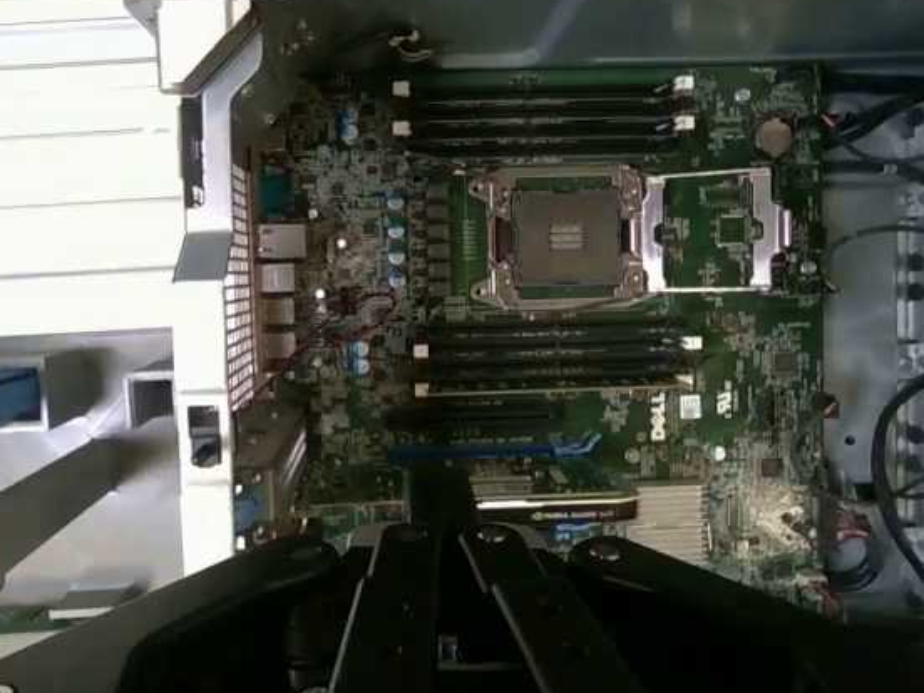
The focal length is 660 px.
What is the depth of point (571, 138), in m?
0.353
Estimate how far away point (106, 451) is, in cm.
37.0
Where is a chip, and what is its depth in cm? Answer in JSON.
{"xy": [568, 243], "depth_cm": 35.5}
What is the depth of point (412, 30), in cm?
30.2
